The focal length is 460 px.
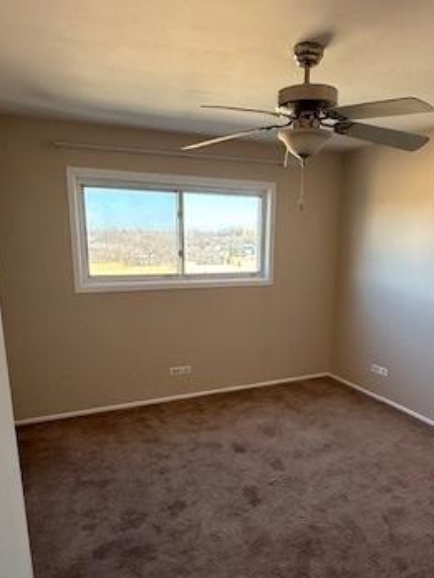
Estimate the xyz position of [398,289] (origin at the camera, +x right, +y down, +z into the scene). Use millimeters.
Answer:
(1607, 13, 4026)

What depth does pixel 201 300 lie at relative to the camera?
428 centimetres

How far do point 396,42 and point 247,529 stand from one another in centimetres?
243

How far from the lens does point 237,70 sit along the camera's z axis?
2470 millimetres

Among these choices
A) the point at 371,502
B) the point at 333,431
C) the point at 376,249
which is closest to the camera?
the point at 371,502

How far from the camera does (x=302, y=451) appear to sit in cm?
327

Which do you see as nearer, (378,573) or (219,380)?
(378,573)

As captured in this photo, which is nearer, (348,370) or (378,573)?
(378,573)

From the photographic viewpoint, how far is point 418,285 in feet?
12.5

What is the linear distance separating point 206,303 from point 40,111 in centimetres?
194

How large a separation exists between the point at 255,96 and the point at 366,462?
2504 millimetres

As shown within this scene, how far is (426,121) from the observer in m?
3.45

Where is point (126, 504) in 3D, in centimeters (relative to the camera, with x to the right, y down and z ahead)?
(-53, 128, 266)

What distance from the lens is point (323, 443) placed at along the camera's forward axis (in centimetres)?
339

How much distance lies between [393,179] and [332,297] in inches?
52.2

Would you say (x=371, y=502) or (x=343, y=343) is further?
(x=343, y=343)

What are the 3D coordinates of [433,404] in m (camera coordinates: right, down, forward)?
(1.79, 0.96, 3.65)

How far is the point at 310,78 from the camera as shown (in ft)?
8.36

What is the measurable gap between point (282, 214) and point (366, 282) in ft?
3.38

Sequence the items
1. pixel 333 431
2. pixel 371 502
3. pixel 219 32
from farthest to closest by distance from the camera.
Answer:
pixel 333 431 > pixel 371 502 > pixel 219 32

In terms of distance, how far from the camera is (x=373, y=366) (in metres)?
4.30

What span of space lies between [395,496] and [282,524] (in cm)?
77

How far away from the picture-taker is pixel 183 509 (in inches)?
102
